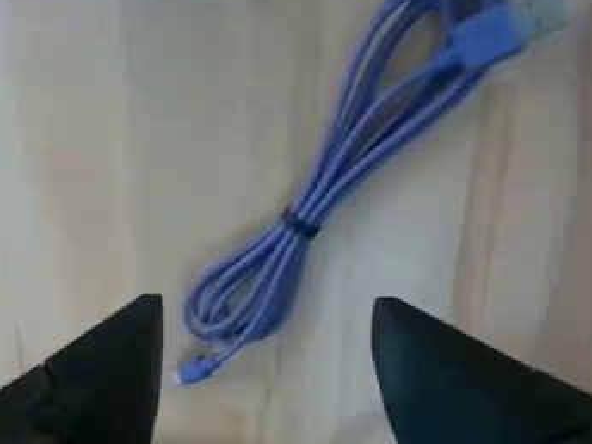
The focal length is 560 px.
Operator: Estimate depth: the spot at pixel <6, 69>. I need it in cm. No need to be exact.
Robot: 20cm.
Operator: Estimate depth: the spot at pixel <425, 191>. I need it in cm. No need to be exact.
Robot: 20cm.
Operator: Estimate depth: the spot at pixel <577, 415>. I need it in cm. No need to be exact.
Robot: 7cm.
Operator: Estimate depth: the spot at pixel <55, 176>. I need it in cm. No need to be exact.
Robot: 21cm.
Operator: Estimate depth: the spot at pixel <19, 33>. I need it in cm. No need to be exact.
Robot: 20cm.
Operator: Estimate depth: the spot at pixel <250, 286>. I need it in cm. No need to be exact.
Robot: 21cm.
